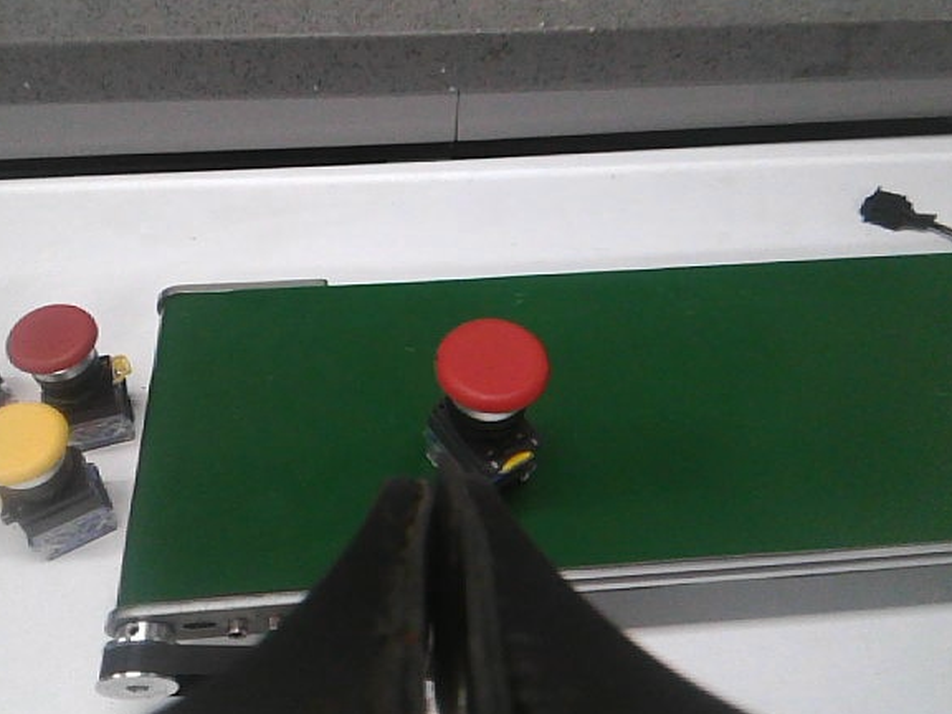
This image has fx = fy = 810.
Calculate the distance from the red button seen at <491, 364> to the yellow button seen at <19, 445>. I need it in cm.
19.1 centimeters
